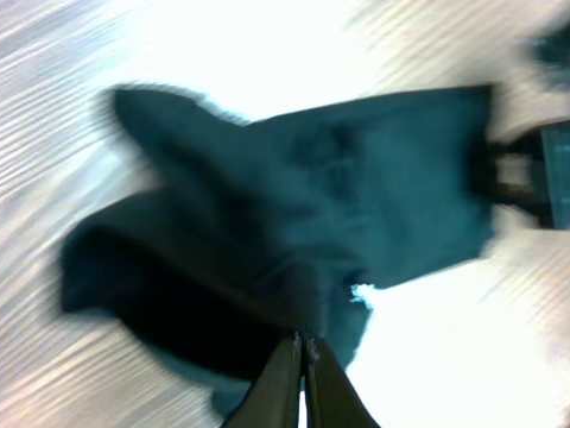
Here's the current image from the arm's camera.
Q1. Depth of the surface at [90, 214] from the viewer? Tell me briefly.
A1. Along the camera's viewing axis, the surface at [90, 214] is 302 mm out.

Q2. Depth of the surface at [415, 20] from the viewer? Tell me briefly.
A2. Along the camera's viewing axis, the surface at [415, 20] is 329 mm out.

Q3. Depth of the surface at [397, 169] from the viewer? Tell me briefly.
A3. Along the camera's viewing axis, the surface at [397, 169] is 333 mm out.

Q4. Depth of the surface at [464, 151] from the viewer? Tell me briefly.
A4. Along the camera's viewing axis, the surface at [464, 151] is 342 mm out.

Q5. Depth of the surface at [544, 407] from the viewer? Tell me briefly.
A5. Along the camera's viewing axis, the surface at [544, 407] is 389 mm out.

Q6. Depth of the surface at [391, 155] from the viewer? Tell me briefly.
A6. Along the camera's viewing axis, the surface at [391, 155] is 331 mm out.

